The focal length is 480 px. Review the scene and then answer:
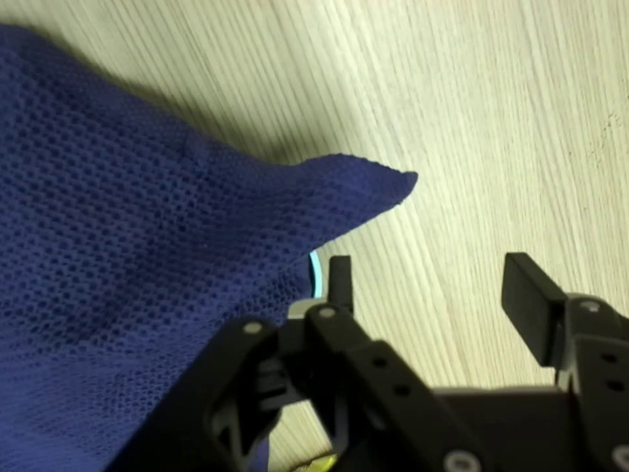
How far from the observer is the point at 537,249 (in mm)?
316

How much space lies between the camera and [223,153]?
23.5 cm

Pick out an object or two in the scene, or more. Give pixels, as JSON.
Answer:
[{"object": "dark blue mesh cloth", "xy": [82, 230]}]

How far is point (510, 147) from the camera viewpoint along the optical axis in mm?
282

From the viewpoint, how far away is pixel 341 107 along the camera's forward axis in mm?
262

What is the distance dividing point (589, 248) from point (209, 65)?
271 mm

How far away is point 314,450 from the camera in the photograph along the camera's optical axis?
369 millimetres

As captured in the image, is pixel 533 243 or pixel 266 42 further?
pixel 533 243

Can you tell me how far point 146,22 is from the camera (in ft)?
0.773

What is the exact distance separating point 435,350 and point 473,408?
0.872 ft

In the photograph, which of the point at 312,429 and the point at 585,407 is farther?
the point at 312,429

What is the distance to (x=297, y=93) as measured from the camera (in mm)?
257

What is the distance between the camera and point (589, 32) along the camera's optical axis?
258 millimetres

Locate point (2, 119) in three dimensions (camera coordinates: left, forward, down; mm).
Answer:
(136, 217, -51)

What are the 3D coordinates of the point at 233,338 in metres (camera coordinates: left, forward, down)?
(0.019, 0.113, 0.024)

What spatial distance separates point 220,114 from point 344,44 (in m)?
0.075

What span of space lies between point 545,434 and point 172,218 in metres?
0.185

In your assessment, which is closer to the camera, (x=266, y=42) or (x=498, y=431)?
(x=498, y=431)
